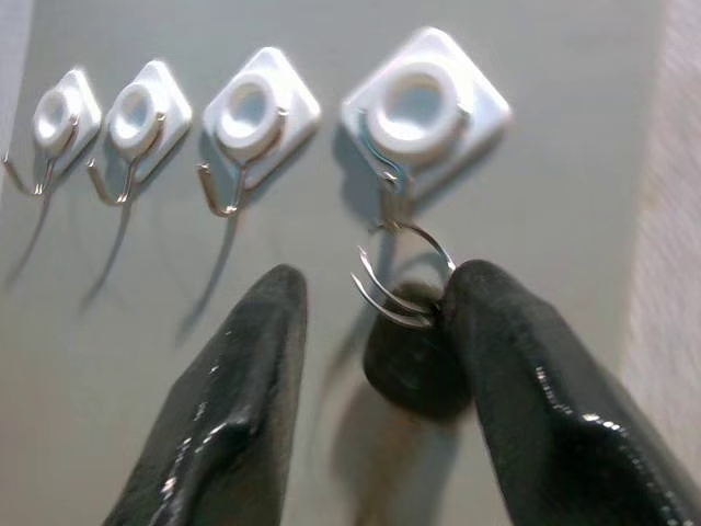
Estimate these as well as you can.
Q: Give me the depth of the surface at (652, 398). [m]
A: The surface at (652, 398) sits about 0.097 m away.
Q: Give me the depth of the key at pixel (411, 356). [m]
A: The key at pixel (411, 356) sits about 0.115 m away.
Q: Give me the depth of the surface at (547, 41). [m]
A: The surface at (547, 41) sits about 0.112 m away.
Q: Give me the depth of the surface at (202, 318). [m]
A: The surface at (202, 318) sits about 0.159 m away.
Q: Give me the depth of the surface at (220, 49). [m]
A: The surface at (220, 49) sits about 0.167 m away.
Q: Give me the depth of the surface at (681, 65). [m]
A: The surface at (681, 65) sits about 0.100 m away.
